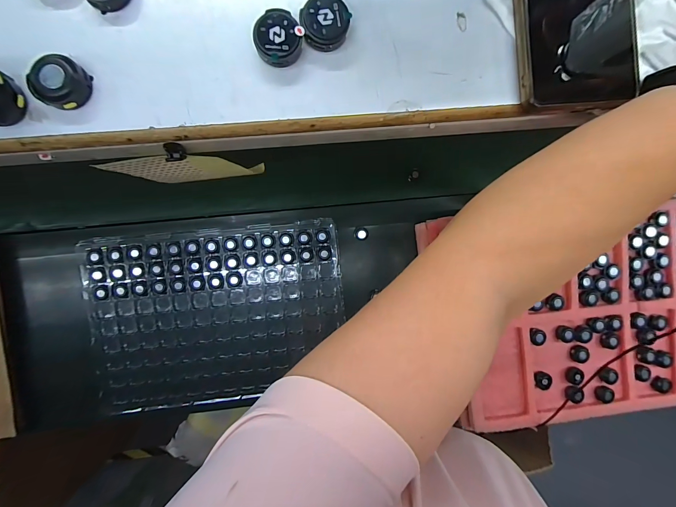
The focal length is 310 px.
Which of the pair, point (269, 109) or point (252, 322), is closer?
point (269, 109)

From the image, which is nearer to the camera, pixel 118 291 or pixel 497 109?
pixel 497 109

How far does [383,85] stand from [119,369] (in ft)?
2.504

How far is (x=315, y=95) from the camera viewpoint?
20.5cm

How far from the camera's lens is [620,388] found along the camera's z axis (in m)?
0.576

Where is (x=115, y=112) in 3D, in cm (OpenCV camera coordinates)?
(-14.2, -9.0, 19.9)

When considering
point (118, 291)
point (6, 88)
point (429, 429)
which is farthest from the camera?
point (118, 291)

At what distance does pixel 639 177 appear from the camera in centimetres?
16.5

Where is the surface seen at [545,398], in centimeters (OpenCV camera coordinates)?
(37.8, 26.3, 56.9)

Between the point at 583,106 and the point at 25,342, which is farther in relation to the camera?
the point at 25,342

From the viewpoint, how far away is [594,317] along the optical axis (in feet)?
1.869

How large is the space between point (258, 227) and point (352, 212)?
0.217 m

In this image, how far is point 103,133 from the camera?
197mm

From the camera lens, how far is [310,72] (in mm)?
207

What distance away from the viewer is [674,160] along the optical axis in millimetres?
168

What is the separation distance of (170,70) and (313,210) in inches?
20.31

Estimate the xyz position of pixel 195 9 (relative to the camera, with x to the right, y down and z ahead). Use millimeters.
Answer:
(-91, -157, 201)

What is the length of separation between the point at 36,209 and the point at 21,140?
0.616 metres

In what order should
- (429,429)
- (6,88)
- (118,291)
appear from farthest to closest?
1. (118,291)
2. (6,88)
3. (429,429)

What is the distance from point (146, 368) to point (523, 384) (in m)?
0.754

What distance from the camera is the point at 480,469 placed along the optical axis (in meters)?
0.268

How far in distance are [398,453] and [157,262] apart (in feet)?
2.148

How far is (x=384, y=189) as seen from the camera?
67.8 cm
